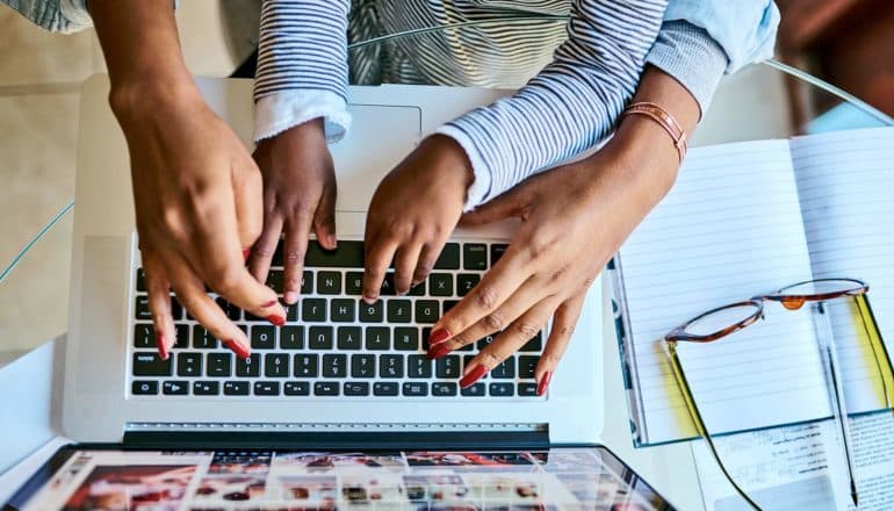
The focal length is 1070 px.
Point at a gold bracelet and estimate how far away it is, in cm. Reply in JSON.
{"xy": [661, 121], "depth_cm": 70.7}
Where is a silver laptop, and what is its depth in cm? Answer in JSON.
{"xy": [318, 340], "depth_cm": 71.1}
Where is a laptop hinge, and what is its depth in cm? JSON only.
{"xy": [337, 440], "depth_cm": 70.7}
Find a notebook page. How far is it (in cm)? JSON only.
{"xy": [713, 271], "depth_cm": 81.0}
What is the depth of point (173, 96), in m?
0.638
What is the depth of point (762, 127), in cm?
93.6
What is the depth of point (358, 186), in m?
0.732
